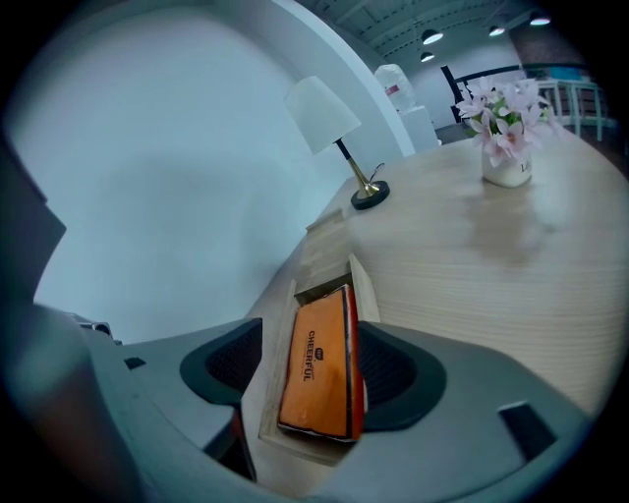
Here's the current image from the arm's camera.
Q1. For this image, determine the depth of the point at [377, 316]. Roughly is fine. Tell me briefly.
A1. About 7 inches.

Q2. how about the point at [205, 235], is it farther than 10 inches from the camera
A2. yes

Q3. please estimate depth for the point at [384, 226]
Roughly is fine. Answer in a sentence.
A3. I'd estimate 13 inches.

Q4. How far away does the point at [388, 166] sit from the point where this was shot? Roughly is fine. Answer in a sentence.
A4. It's 21 inches away.

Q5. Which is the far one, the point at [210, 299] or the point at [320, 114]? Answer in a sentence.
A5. The farther one is the point at [210, 299].

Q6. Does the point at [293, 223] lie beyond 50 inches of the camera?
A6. no

